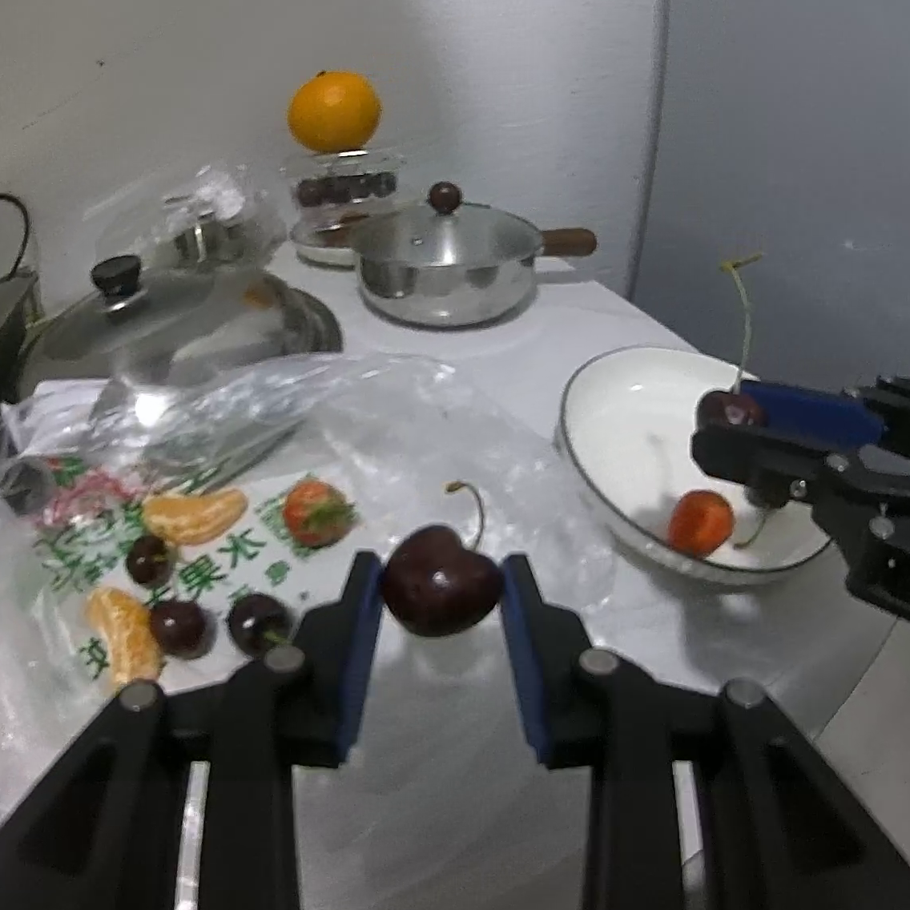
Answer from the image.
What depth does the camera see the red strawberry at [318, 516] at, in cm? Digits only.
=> 22.4
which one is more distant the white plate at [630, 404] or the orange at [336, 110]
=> orange
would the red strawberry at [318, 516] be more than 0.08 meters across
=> no
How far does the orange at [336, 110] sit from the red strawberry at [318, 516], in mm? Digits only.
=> 387
